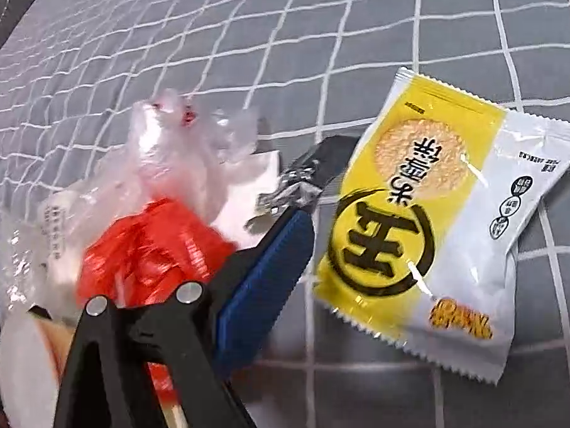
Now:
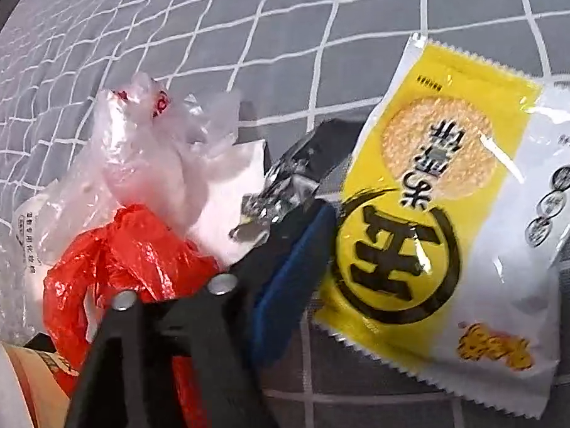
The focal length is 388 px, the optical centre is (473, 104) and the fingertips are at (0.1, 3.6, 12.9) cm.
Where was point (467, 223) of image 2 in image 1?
[441, 218]
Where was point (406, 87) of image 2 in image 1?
[395, 110]
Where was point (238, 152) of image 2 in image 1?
[255, 160]
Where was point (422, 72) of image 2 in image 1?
[408, 99]
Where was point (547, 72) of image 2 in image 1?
[518, 98]
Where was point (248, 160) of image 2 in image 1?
[264, 166]
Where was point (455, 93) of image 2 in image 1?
[435, 116]
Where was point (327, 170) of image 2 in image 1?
[331, 177]
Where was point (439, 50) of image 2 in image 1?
[423, 81]
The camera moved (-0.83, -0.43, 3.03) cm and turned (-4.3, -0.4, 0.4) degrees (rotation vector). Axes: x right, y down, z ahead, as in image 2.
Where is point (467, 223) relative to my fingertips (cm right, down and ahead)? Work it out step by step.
Match in image 1: (441, 218)
Lens distortion: small
Without the rotation = (441, 218) rotated by (4.3, 0.4, -0.4) degrees = (445, 187)
Disparity in y = 187 − 223 = -36 px
Pixels from centre = 187 − 104 = 83 px
Depth = (focal length × move down − pixels from centre × move ahead) ÷ disparity = (388 × (-0.43) − 83 × 3.03) ÷ (-36) = (-166.84 − 251.49) ÷ (-36) = -418.33 ÷ (-36) = 11.6 cm
Right of the camera = (x − centre x) × depth ÷ focal length = (467 − 473) × 11.6 ÷ 388 = -0.2 cm
Down from the camera = (y − centre y) × depth ÷ focal length = (223 − 104) × 11.6 ÷ 388 = 3.6 cm
From the fingertips = (right, down, depth) − fingertips = (-0.2, 3.6, 11.6) − (0.1, 3.6, 12.9) = (-0.3, 0.0, -1.3) cm
Would the fingertips close on that exact spot? yes
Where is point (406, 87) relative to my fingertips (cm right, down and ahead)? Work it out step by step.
Match in image 1: (395, 110)
Lens distortion: small
Without the rotation = (395, 110) rotated by (4.3, 0.4, -0.4) degrees = (398, 81)
Disparity in x = 398 − 406 = -8 px, too small to triangulate
Depth by eye ≈ 13.7 cm
Right of the camera = (x − centre x) × depth ÷ focal length = (406 − 473) × 13.7 ÷ 388 = -2.4 cm
Down from the camera = (y − centre y) × depth ÷ focal length = (87 − 104) × 13.7 ÷ 388 = -0.6 cm
From the fingertips = (right, down, depth) − fingertips = (-2.4, -0.6, 13.7) − (0.1, 3.6, 12.9) = (-2.5, -4.2, 0.8) cm
Would the fingertips close on that exact spot? no
